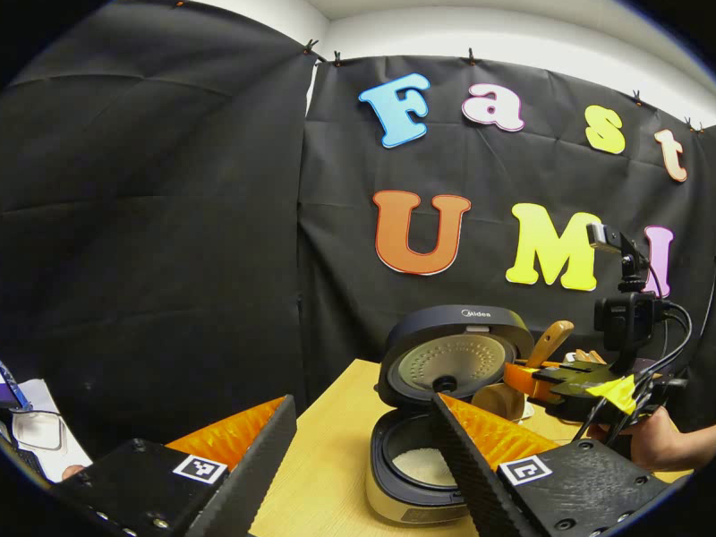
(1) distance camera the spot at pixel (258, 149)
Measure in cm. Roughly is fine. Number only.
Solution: 76
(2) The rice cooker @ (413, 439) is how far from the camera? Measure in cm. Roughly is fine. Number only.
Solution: 39
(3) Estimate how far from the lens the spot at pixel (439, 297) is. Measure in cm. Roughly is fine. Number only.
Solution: 86
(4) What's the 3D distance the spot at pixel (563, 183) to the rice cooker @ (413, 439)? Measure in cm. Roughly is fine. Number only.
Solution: 92
